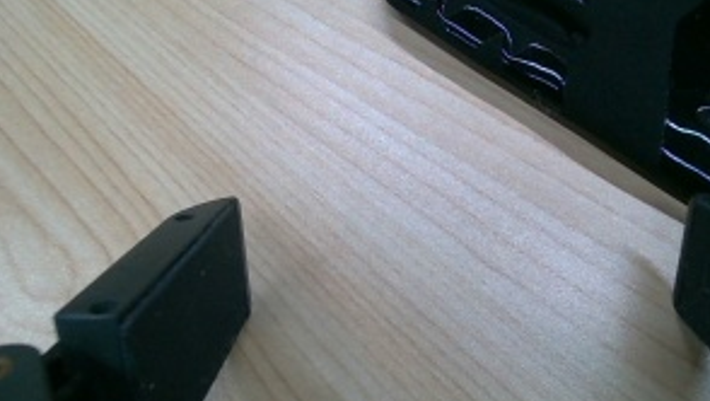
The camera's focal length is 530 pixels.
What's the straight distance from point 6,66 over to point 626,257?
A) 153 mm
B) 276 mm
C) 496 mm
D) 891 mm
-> A
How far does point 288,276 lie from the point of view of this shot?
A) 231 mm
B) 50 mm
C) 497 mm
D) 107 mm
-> D
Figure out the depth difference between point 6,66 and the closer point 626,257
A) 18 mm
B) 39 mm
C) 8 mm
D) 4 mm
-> B
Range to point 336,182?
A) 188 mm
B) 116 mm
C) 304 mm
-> B
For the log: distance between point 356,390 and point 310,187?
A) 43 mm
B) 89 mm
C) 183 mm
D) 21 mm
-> A
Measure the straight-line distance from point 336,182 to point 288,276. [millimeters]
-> 23 mm
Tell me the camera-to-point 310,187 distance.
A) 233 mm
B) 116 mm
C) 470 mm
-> B
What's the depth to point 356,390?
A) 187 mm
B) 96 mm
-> B
